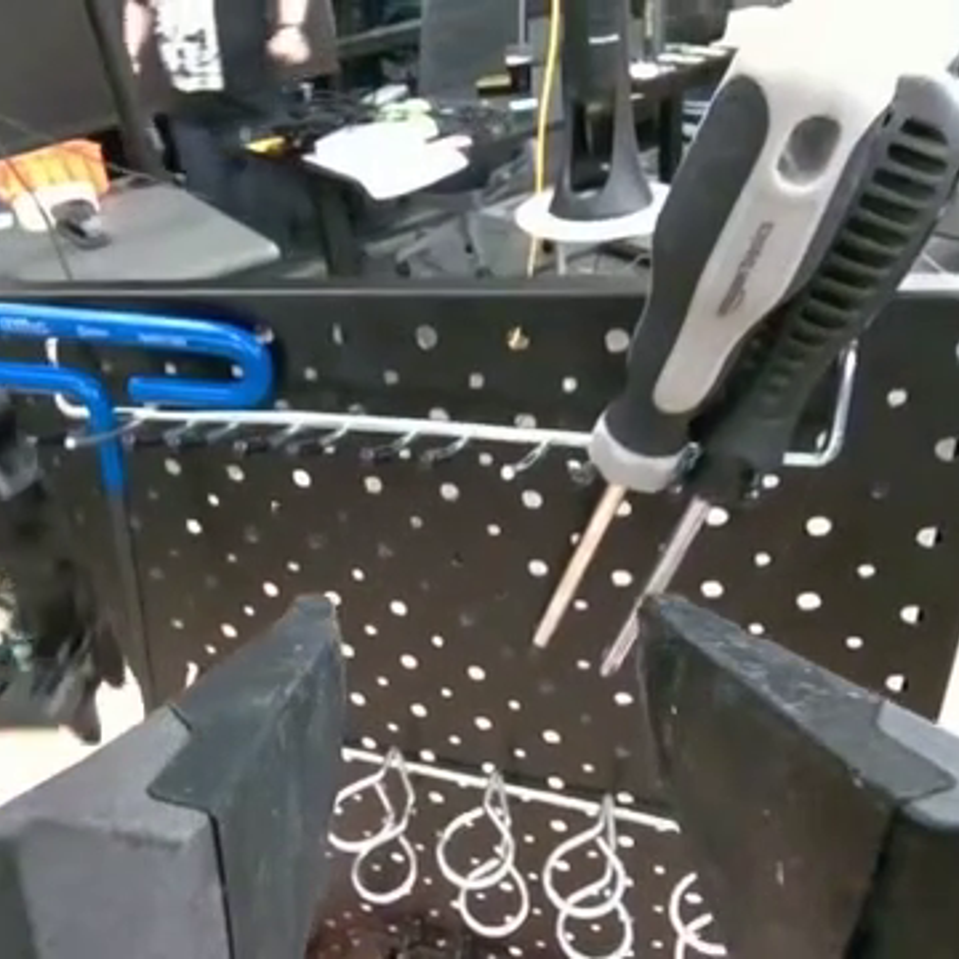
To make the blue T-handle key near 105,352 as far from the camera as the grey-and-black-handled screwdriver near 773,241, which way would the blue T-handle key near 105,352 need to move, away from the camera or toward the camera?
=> toward the camera
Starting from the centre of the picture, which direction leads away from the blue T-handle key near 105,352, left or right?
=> right
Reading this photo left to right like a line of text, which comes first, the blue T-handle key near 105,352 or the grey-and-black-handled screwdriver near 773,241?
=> the blue T-handle key
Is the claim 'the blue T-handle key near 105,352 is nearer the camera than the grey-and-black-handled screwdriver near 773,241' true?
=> no
